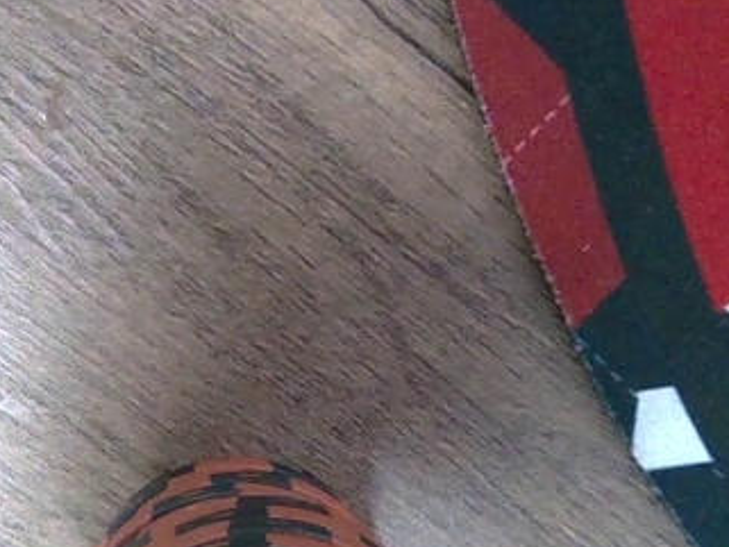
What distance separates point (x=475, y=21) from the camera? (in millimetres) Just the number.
112
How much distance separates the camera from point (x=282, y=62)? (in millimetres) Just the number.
111
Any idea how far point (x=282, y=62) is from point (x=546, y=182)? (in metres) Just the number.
0.037
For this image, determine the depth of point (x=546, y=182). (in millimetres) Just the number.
117
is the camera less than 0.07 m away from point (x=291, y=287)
No.
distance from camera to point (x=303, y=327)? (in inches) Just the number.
4.6
